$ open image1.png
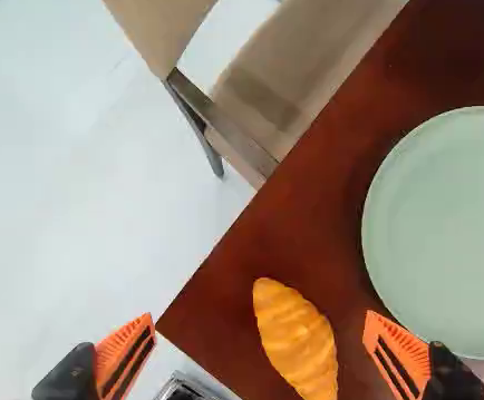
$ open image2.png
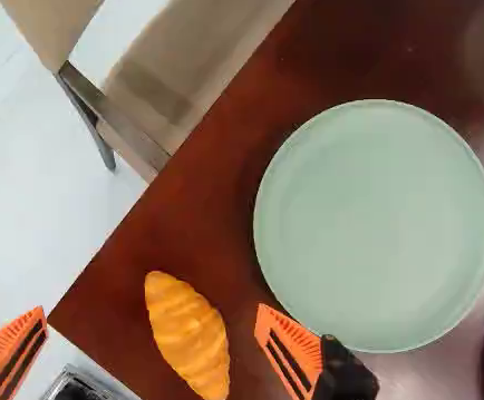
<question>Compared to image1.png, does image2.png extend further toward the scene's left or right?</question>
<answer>right</answer>
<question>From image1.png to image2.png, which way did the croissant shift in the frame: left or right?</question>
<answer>left</answer>
